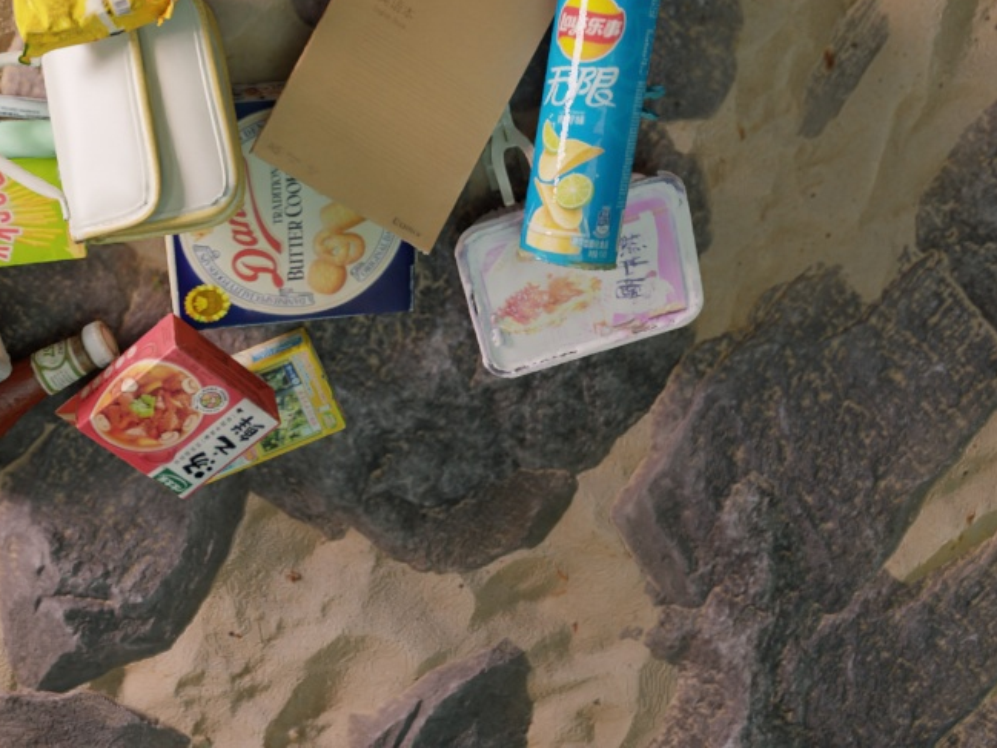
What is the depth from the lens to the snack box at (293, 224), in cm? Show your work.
Opposite edges: (167, 251), (416, 251)
True size across the line of sight ≈ 17.9 cm
Size in pixels = 416 - 167 = 249 px
Focal length ≈ 1410 px
Depth = focal length × true size / size in pixels = 1410 × 17.9 / 249 = 101.4 cm
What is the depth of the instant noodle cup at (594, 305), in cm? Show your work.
Opposite edges: (466, 304), (695, 248)
True size across the line of sight ≈ 17.7 cm
Size in pixels = √((695 - 466)² + (304 - 248)²) = 236 px
Depth = focal length × true size / size in pixels = 1410 × 17.7 / 236 = 105.8 cm
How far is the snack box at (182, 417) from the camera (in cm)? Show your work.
Opposite edges: (121, 460), (236, 360)
True size across the line of sight ≈ 11.3 cm
Size in pixels = √((236 - 121)² + (460 - 360)²) = 152 px
Depth = focal length × true size / size in pixels = 1410 × 11.3 / 152 = 104.8 cm
